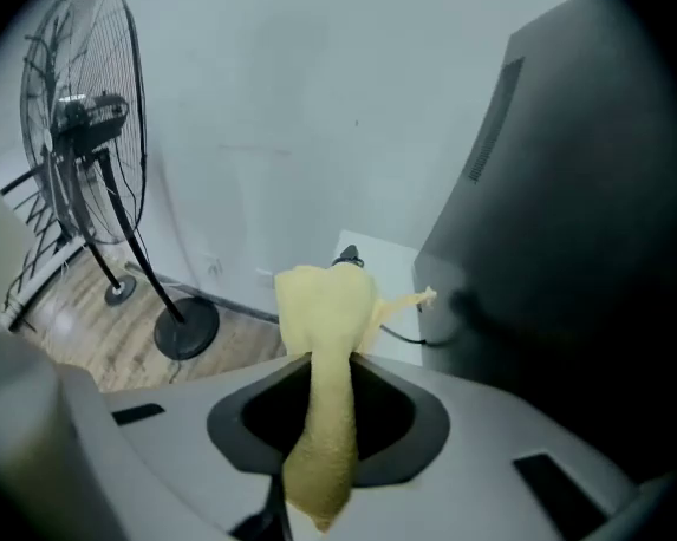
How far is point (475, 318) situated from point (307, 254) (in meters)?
0.58

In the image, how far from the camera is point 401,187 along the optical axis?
0.47m

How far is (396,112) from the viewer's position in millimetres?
357

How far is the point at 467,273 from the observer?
0.20 metres

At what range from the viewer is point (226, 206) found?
0.57 metres

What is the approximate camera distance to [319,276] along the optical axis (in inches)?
5.33

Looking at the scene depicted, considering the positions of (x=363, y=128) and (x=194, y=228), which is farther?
(x=194, y=228)

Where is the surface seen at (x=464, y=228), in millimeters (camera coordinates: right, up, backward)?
(179, 59, -221)

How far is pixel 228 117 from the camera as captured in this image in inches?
14.97

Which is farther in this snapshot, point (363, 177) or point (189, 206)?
point (189, 206)

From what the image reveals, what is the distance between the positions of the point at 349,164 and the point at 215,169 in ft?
1.48

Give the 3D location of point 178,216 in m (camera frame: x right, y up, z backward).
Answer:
(-0.704, 0.240, -0.610)

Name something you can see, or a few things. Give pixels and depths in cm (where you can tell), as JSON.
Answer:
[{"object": "cloth", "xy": [324, 315], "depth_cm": 11.9}, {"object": "fridge", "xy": [578, 209]}]

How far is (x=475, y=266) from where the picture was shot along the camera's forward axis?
184mm

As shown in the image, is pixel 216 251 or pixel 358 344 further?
pixel 216 251

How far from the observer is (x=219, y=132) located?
0.41m

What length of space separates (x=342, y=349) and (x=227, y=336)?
1057 mm

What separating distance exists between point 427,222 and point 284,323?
54.3cm
